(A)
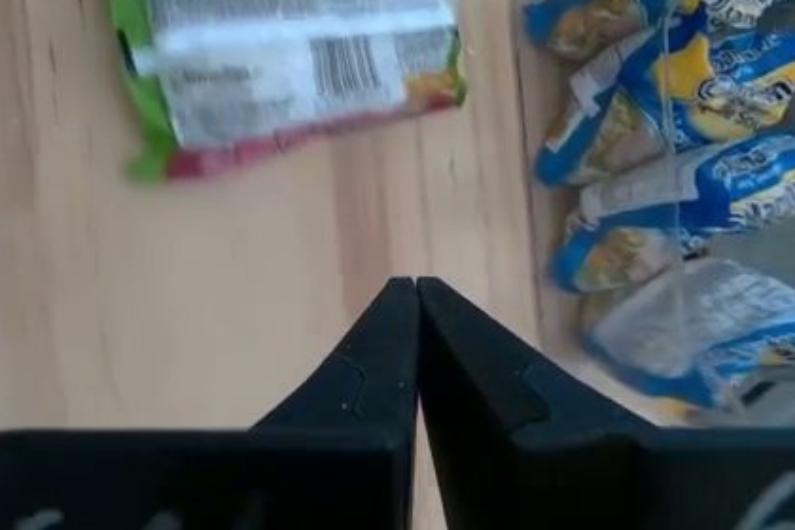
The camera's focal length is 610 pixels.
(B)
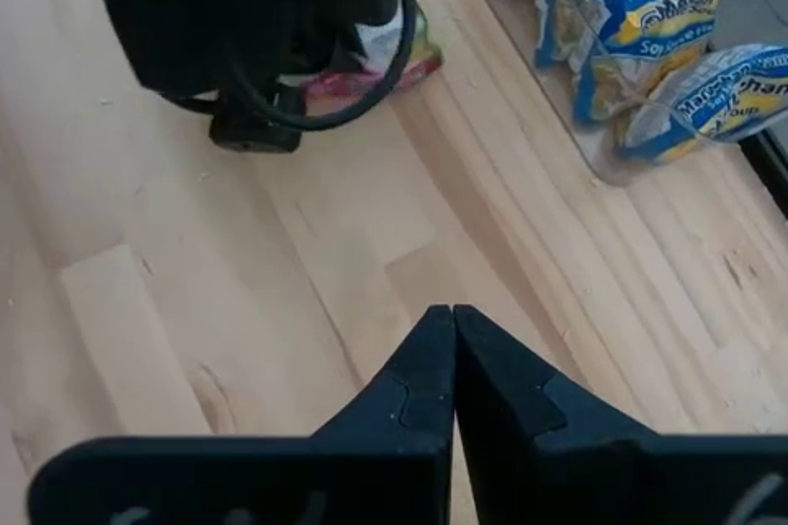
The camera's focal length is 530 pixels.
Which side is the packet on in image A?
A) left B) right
B
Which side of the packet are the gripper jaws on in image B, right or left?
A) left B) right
A
